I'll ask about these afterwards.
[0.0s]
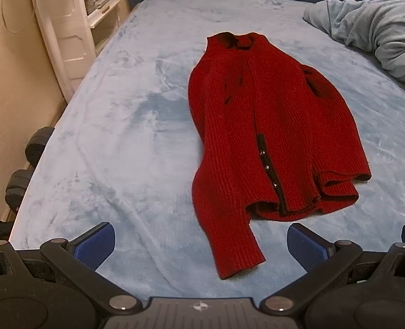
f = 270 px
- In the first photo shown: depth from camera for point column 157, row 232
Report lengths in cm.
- The depth is 38.0 centimeters.
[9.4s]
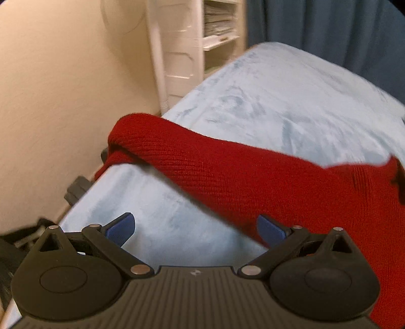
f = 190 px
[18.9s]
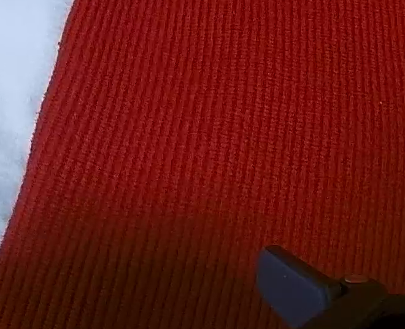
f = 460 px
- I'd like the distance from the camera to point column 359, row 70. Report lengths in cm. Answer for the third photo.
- Looks like 24.8 centimeters.
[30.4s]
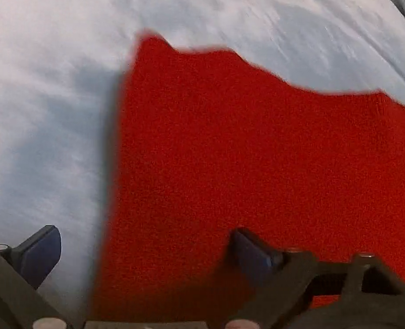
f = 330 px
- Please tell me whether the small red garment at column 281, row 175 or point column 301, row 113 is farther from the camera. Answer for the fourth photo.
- Farther: point column 301, row 113
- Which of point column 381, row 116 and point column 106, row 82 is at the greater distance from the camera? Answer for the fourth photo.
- Point column 381, row 116 is deeper.
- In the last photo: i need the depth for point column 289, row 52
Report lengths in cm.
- 33.4 centimeters from the camera.
